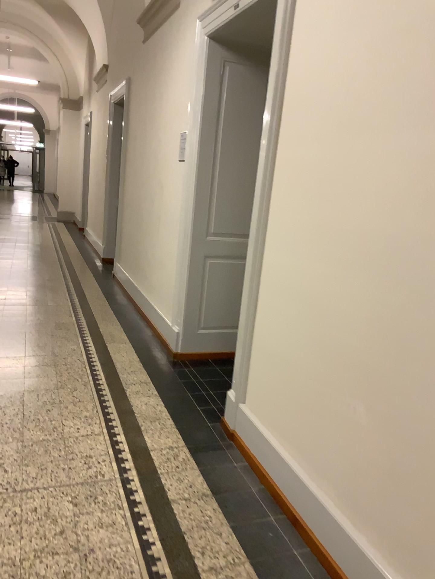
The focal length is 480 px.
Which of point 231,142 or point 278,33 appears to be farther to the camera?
point 231,142

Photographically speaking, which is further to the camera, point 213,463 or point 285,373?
point 213,463

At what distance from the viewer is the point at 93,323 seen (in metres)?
4.43

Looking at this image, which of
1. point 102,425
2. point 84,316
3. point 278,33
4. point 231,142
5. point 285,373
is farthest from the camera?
point 84,316

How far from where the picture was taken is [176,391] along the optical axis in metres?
3.18

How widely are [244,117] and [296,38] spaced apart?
4.28ft

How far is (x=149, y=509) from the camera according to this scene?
2027 millimetres

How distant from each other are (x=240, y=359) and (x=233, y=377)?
0.49ft

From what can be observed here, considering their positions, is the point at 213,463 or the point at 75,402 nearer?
the point at 213,463

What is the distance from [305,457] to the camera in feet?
6.76

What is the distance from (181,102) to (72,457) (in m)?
2.94

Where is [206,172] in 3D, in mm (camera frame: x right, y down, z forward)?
(-76, -807, 3482)

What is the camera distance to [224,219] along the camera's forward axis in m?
3.63

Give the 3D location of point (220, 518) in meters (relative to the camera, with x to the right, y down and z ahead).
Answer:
(0.01, 0.99, 2.02)

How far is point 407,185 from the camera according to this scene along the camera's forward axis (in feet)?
5.00

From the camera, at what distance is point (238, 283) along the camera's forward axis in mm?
3840

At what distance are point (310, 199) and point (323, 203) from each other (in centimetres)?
12

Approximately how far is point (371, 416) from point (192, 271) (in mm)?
2091

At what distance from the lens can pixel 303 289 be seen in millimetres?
2113

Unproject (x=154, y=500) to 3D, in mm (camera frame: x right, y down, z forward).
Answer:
(-271, 941, 2084)

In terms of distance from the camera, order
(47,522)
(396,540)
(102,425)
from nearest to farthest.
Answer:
1. (396,540)
2. (47,522)
3. (102,425)

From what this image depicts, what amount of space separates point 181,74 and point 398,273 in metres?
3.10

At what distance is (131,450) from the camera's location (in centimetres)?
243
